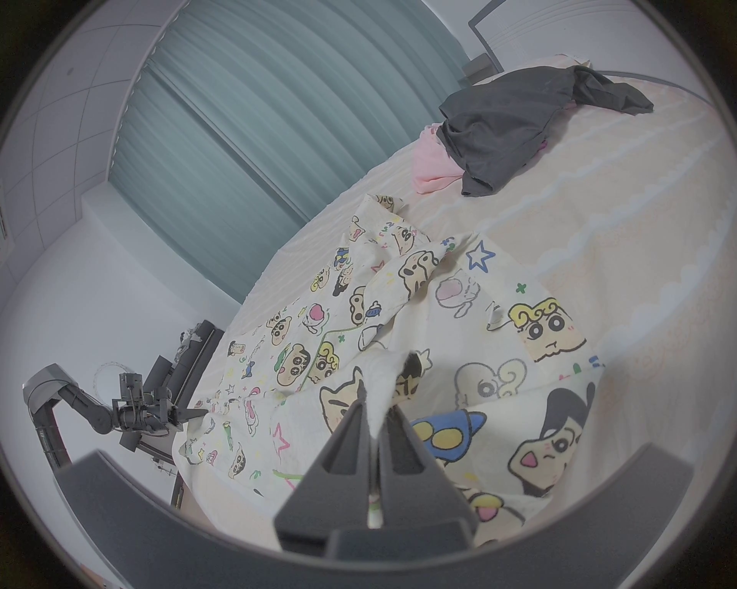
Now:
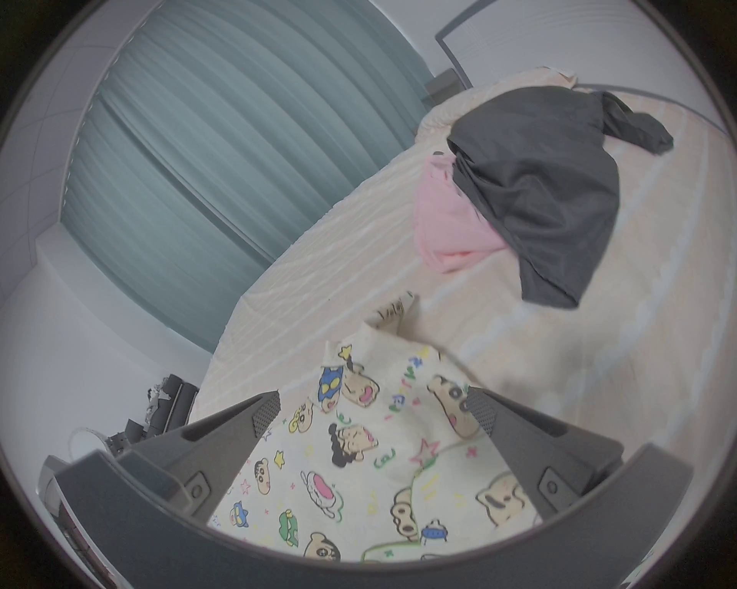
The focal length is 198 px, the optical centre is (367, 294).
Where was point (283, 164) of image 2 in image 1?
[325, 134]
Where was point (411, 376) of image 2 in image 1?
[385, 230]
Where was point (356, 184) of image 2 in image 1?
[390, 154]
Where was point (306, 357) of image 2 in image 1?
[326, 259]
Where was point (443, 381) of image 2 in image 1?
[400, 228]
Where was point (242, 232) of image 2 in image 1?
[284, 194]
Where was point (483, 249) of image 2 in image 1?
[449, 175]
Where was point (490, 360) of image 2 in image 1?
[433, 225]
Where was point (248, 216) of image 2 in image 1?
[290, 179]
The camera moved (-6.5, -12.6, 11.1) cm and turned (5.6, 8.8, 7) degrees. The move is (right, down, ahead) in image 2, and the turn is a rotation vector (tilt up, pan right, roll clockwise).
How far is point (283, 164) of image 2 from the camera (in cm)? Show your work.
Match in image 1: (325, 134)
Lens distortion: too large to triangulate
Depth by eye ≈ 105.7 cm
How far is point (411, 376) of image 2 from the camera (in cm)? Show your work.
Match in image 1: (385, 230)
Lens distortion: small
With the camera's turn undone = (385, 230) rotated by (-5.6, -8.8, -7) degrees = (348, 251)
Disparity in y = 251 - 376 = -125 px
Pixels from centre = 251 - 294 = -43 px
Depth = (focal length × move down - pixels from centre × move ahead) / disparity = (198 × (-12.6) - (-43) × 11.1) / (-125) = (-2494.8 - (-477.3)) / (-125) = -2017.5 / (-125) = 16.1 cm
